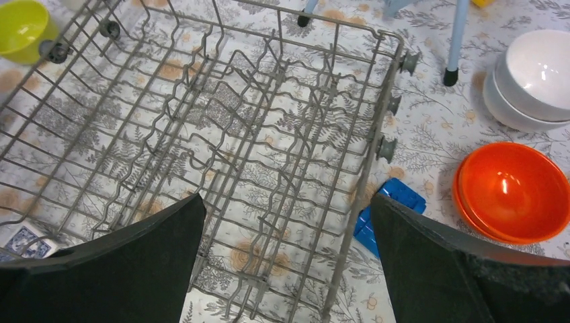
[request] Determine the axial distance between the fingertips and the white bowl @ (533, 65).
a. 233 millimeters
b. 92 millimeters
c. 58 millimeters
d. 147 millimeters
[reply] a
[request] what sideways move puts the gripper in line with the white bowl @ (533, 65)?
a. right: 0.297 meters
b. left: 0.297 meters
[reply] a
